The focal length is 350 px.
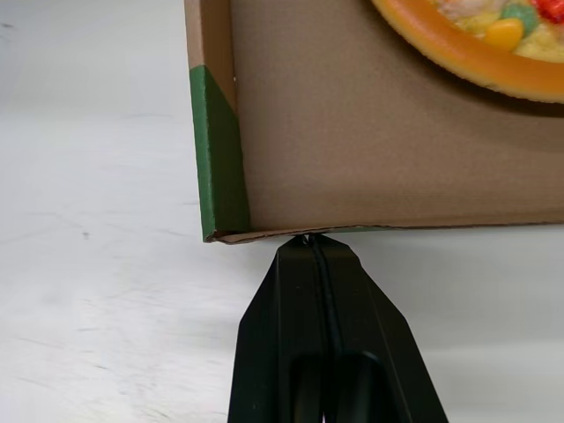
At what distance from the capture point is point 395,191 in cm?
13.6

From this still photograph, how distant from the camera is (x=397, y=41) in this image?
0.460ft

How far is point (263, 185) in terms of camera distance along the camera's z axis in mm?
135

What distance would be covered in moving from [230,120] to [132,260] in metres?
0.070

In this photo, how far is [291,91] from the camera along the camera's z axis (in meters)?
0.141

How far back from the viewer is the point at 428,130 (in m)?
0.137

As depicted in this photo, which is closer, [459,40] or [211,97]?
[211,97]

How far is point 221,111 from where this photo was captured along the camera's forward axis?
0.366 feet

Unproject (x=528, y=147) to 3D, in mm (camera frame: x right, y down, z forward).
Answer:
(96, -26, 134)

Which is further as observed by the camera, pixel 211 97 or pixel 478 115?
pixel 478 115

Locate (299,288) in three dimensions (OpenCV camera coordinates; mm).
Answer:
(3, 15, 68)

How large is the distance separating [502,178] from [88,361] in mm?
178

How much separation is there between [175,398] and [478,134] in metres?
0.156

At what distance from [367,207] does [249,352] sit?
0.088m

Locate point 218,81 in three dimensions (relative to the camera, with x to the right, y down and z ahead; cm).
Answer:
(-2.1, -4.3, 11.2)

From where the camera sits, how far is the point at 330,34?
143 mm

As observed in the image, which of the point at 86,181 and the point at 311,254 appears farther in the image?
the point at 86,181

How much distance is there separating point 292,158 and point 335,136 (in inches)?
0.78

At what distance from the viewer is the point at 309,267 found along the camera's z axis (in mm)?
75

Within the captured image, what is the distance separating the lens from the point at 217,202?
89 millimetres
